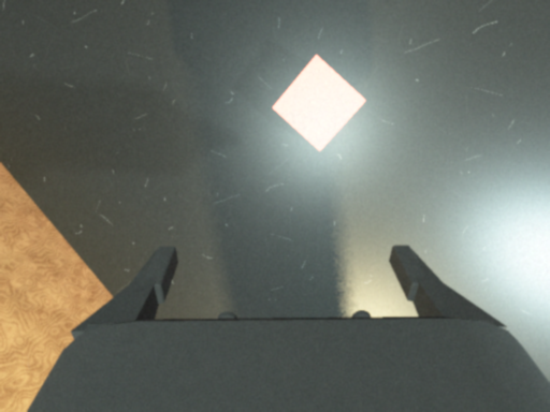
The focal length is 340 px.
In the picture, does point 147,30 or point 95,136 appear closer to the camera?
point 147,30

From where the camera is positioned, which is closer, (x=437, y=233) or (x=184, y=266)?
(x=437, y=233)

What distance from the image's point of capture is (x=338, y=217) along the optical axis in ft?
0.809

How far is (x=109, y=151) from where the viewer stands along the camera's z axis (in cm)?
26.3

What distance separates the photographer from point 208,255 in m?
0.268

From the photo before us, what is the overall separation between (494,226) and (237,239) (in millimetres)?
183

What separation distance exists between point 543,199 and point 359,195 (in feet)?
0.390

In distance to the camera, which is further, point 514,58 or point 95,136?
point 95,136

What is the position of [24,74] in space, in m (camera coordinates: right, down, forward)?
(-0.194, -0.102, 0.261)

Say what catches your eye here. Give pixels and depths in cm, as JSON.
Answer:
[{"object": "block", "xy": [318, 103], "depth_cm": 19.6}]

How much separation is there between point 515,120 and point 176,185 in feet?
0.780

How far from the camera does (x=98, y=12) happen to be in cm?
24.3

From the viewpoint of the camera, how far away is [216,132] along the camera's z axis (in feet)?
0.812

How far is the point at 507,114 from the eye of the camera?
0.217 metres

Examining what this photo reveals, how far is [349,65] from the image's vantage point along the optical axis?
22.5cm

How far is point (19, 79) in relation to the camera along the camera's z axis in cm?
26.2

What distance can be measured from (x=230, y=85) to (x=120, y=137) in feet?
0.313

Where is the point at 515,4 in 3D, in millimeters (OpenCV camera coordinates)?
(146, -122, 205)
